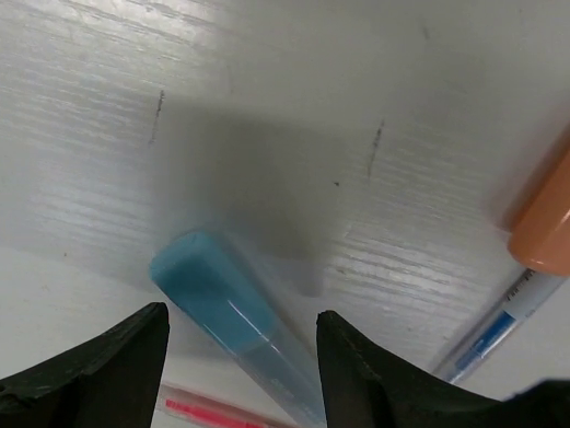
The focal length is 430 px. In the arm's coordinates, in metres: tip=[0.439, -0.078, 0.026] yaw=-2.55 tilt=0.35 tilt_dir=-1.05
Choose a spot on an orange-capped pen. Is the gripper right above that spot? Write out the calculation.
Orange-capped pen: at (563, 214)
Spot straight below the gripper: (239, 314)
Offset right in the image ≈ 0.096 m
Offset up in the image ≈ 0.040 m
Image right, in the arm's axes = (cos(yaw), sin(yaw)) = (cos(-2.55), sin(-2.55)) = (-0.830, -0.558)
Image up, in the arm's axes = (-sin(yaw), cos(yaw)) = (0.558, -0.830)
Move = offset right × image right + offset up × image up = 0.096 × (-0.830, -0.558) + 0.040 × (0.558, -0.830) = (-0.057, -0.087) m
New position = tip + move = (0.439, -0.078) + (-0.057, -0.087) = (0.382, -0.165) m
Length of the move = √((-0.057)² + (-0.087)²) = 0.104 m
Lined up (within 0.02 m)? 0.104 ≥ 0.02, so no
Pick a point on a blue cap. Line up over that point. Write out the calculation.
Blue cap: at (209, 280)
Spot straight below the gripper: (239, 314)
Offset right in the image ≈ -0.010 m
Offset up in the image ≈ 0.018 m
Image right, in the arm's axes = (cos(yaw), sin(yaw)) = (cos(-2.55), sin(-2.55)) = (-0.830, -0.558)
Image up, in the arm's axes = (-sin(yaw), cos(yaw)) = (0.558, -0.830)
Move = offset right × image right + offset up × image up = -0.010 × (-0.830, -0.558) + 0.018 × (0.558, -0.830) = (0.018, -0.009) m
New position = tip + move = (0.439, -0.078) + (0.018, -0.009) = (0.457, -0.087) m
Length of the move = √(0.018² + (-0.009)²) = 0.02012 m
Already lined up (within 0.02 m)? 0.02012 ≥ 0.02, so no
